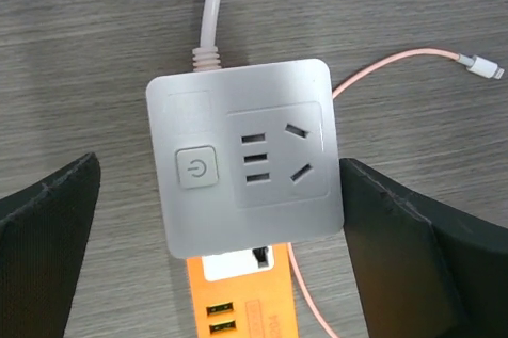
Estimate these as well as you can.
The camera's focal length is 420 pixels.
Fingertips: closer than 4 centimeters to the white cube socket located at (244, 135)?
yes
